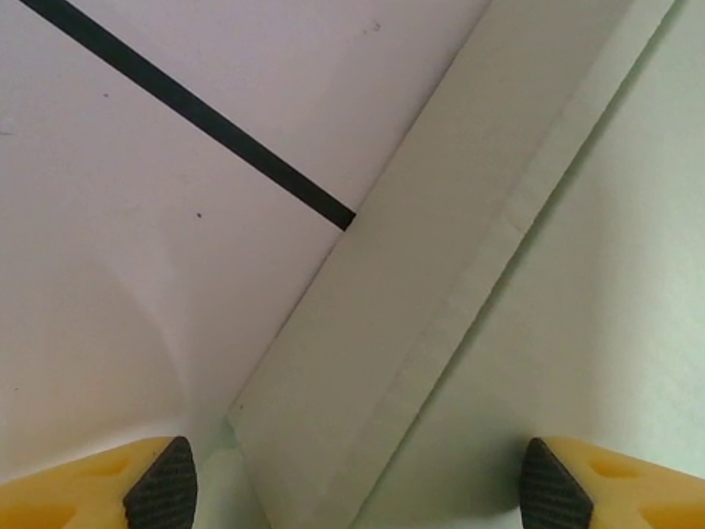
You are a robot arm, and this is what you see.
Operator: Estimate the distance between the camera and the surface at (690,82).
Robot: 9.2 cm
Operator: What's the range from the camera to the surface at (90,217)?
Robot: 9.3 cm
Operator: is the camera less than 23 cm away from the surface at (6,350)
Write 1 for yes and 0 for no.
Robot: 1
Operator: What's the z-distance of the surface at (93,61) from the camera?
Robot: 8.8 cm
Operator: How far away does the surface at (328,473) sit from the point where this was shot?
Robot: 8.3 cm
Operator: How far off is the surface at (76,99) from whoever took this picture?
Robot: 8.8 cm
Operator: Could you work out the distance between the surface at (93,61) and the surface at (76,99)?
Robot: 0.6 cm
Operator: Estimate the true distance between the surface at (328,473) and the surface at (68,314).
Robot: 4.8 cm
